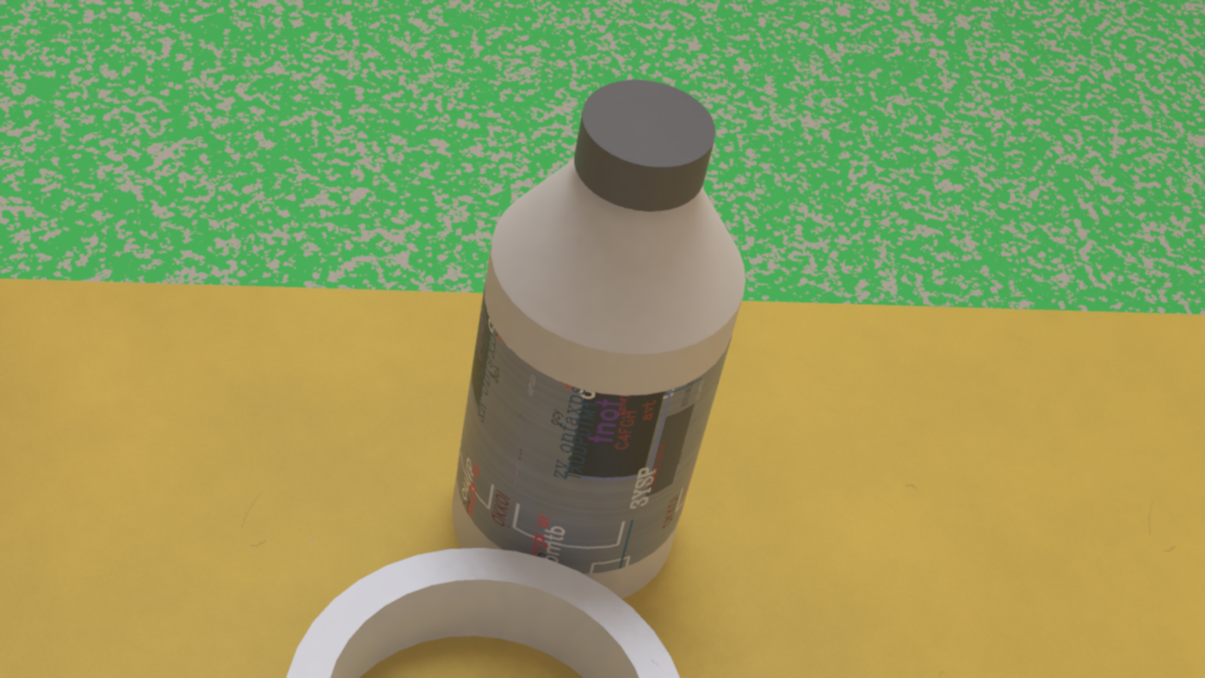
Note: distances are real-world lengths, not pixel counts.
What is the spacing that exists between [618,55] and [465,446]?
5.208 ft

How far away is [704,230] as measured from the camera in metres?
0.438

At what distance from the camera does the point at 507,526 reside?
48.7 centimetres

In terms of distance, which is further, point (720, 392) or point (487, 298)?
point (720, 392)

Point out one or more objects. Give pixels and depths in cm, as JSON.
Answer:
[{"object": "bottle", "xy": [601, 345], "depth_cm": 43.4}]

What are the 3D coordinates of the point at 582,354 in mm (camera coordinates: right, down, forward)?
(-5, 3, 436)

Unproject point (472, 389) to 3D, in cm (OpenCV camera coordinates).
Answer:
(-3.2, 1.3, 47.9)

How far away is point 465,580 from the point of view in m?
0.474

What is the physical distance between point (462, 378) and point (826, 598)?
12.2 centimetres

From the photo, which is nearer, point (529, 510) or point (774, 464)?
point (529, 510)

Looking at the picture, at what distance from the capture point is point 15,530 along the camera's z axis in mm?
494

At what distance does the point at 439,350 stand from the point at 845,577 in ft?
0.441

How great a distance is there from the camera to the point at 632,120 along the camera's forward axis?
425 millimetres

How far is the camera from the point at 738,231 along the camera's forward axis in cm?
187.8

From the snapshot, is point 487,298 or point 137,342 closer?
point 487,298

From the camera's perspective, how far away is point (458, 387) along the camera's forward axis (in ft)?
1.809

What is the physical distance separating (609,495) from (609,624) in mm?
32

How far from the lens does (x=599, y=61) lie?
2033mm
